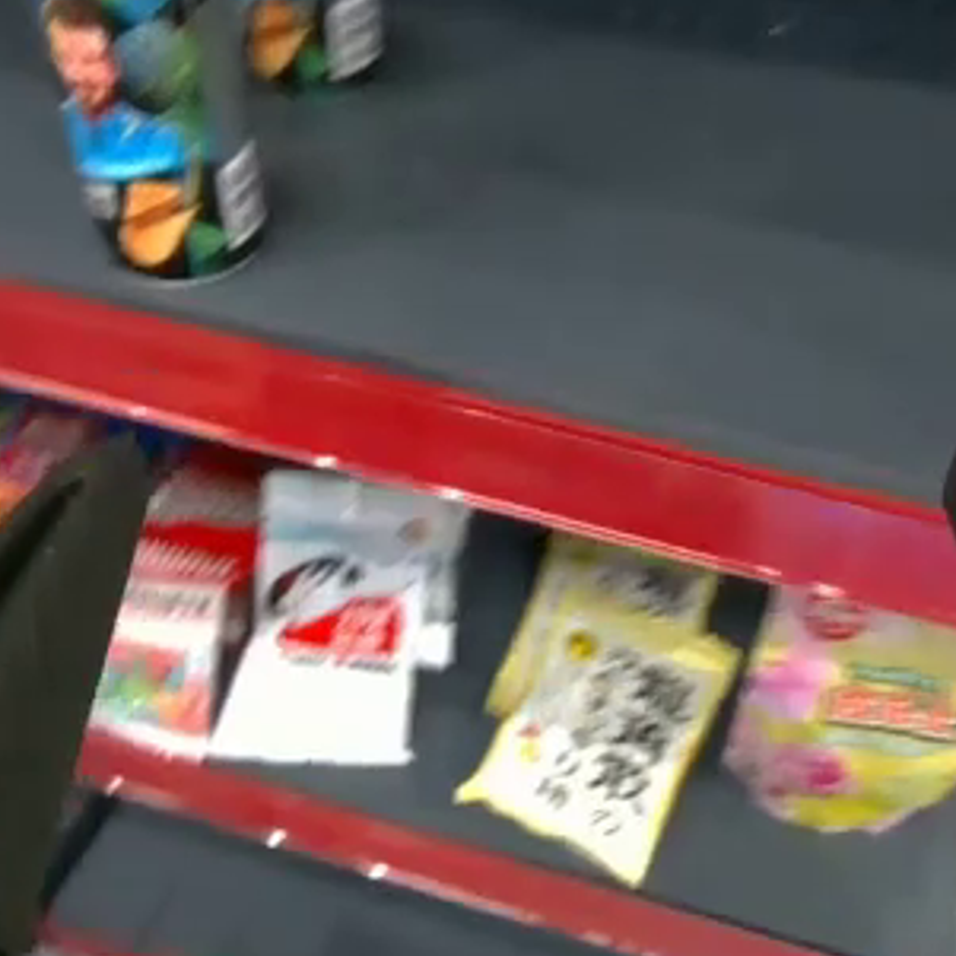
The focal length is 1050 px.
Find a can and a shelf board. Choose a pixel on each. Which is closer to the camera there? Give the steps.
Can: pixel (134, 1), depth ≈ 31.1 cm
Shelf board: pixel (649, 296), depth ≈ 40.7 cm
Compare the depths: 31.1 < 40.7
Closer: can
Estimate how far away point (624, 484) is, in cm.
35.9
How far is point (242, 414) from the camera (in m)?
0.39
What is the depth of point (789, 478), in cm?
34.6
